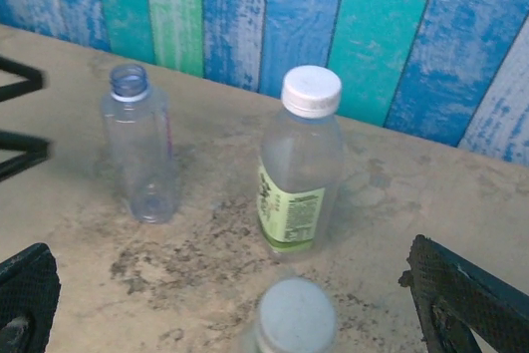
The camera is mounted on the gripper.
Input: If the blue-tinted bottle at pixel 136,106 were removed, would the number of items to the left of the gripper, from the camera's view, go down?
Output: yes
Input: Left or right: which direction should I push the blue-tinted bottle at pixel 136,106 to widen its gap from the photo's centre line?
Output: left
